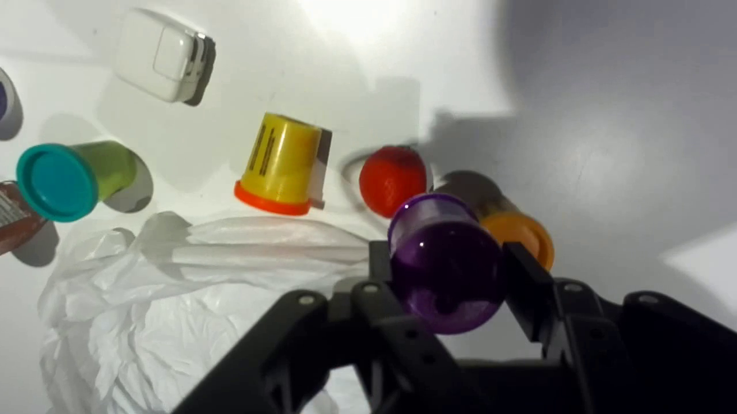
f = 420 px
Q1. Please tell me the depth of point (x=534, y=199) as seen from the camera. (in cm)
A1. 29.3 cm.

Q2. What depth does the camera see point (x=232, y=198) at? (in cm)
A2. 32.0 cm.

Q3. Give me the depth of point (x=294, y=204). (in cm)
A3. 26.8 cm.

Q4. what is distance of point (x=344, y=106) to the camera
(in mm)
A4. 286 mm.

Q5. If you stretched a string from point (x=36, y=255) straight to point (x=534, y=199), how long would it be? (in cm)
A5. 40.9 cm.

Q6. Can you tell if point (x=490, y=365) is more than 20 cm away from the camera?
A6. No.

